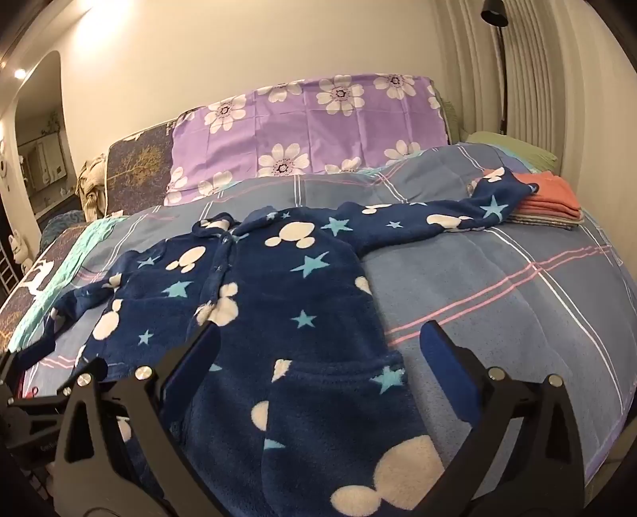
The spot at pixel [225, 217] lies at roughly 22 inches from the camera.
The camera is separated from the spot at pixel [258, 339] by 9 inches.
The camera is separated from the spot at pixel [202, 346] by 3 inches.
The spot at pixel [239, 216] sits 26 inches from the camera.
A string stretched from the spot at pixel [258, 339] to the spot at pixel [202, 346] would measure 6 inches.
